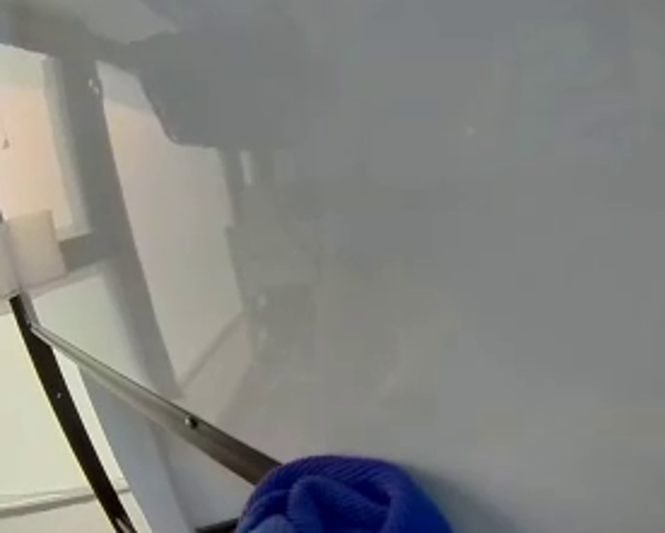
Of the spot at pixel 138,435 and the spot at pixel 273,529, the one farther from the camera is the spot at pixel 138,435.
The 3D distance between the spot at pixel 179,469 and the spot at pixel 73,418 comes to 39.6 centimetres.
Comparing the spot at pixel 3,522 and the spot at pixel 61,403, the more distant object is the spot at pixel 3,522.
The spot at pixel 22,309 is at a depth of 45.8 centimetres.
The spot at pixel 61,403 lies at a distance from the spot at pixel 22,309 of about 18.5 centimetres.
